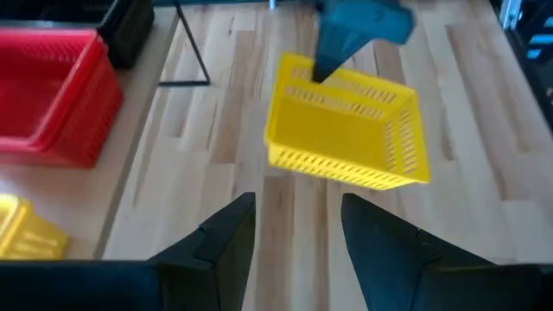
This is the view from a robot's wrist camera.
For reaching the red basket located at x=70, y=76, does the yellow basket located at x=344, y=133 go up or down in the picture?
Up
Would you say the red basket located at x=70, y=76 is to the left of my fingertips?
Yes
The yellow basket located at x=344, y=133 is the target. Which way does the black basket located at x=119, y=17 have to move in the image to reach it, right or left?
Right
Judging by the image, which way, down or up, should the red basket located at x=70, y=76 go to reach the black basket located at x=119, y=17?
Up
